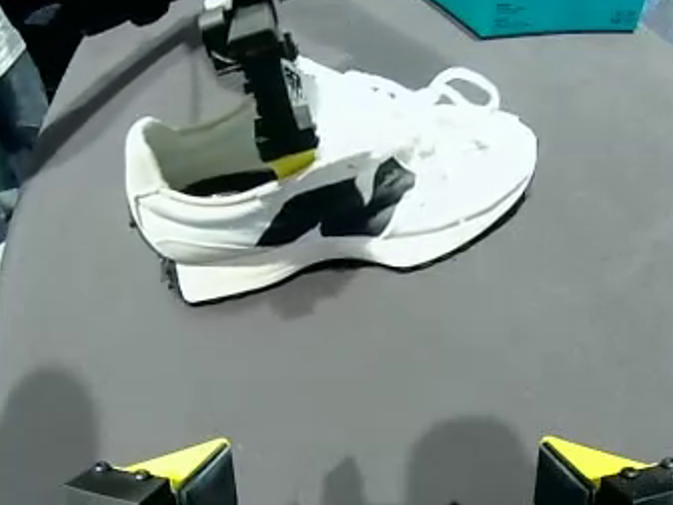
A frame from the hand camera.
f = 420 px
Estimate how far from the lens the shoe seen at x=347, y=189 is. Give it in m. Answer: Around 0.244 m.
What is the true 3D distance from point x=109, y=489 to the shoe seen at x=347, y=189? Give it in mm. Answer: About 202 mm apart.
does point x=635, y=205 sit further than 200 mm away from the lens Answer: yes
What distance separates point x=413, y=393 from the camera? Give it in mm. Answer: It's about 240 mm away.
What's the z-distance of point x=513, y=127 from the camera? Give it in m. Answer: Maybe 0.278 m.
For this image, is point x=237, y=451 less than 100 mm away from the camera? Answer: no
